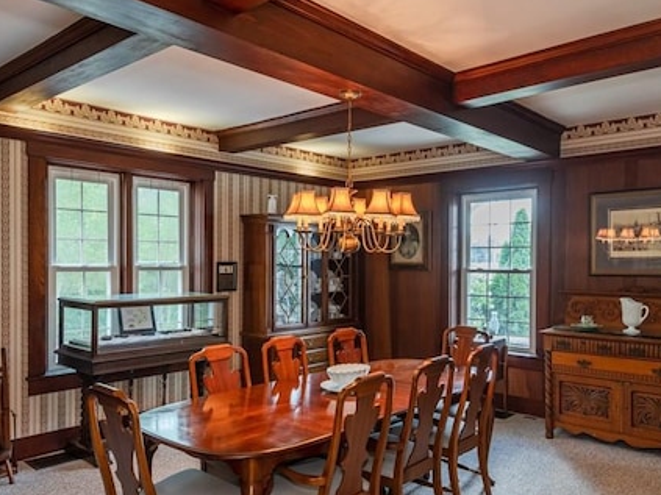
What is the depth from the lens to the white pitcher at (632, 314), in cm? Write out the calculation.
Opposite edges: (631, 297), (631, 335)
Physical size parallel to the image plane ≈ 30.8 cm
Size in pixels = 335 − 297 = 38 px
Focal length ≈ 570 px
Depth = focal length × physical size ÷ size in pixels = 570 × 30.8 ÷ 38 = 462.0 cm
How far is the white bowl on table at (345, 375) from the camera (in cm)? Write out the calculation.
Opposite edges: (330, 382), (367, 363)
Physical size parallel to the image plane ≈ 24.9 cm
Size in pixels = √((367 − 330)² + (382 − 363)²) = 42 px
Depth = focal length × physical size ÷ size in pixels = 570 × 24.9 ÷ 42 = 337.9 cm
